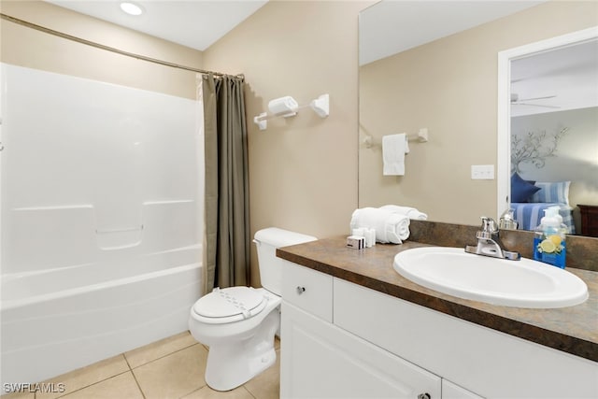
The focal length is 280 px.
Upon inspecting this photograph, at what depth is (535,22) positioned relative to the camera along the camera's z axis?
3.22ft

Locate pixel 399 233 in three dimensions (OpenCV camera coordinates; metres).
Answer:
(0.44, 0.15, 1.24)

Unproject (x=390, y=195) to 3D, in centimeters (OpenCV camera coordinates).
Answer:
(45, -2, 140)

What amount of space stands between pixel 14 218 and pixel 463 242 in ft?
9.05

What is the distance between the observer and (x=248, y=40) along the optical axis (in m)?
2.26

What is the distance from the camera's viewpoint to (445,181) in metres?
1.22

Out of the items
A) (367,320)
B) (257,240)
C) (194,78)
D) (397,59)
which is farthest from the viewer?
(194,78)

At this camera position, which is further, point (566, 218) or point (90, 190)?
point (90, 190)

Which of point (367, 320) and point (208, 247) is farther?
point (208, 247)

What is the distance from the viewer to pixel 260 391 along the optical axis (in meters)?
1.54

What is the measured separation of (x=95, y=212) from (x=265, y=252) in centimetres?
151

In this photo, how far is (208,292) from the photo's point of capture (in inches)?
82.4

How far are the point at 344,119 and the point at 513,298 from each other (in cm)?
118

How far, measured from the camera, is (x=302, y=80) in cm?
182

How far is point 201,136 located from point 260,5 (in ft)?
3.48

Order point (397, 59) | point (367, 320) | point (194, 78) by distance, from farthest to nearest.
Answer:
1. point (194, 78)
2. point (397, 59)
3. point (367, 320)

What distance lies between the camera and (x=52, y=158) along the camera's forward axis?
6.94 ft

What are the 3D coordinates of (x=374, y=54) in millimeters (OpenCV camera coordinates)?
(379, -730, 1426)

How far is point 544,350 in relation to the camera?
21.4 inches

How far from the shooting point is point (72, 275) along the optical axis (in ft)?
7.06

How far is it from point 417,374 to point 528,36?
46.0 inches

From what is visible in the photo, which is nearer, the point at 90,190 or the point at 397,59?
the point at 397,59

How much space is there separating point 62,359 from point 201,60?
8.79ft
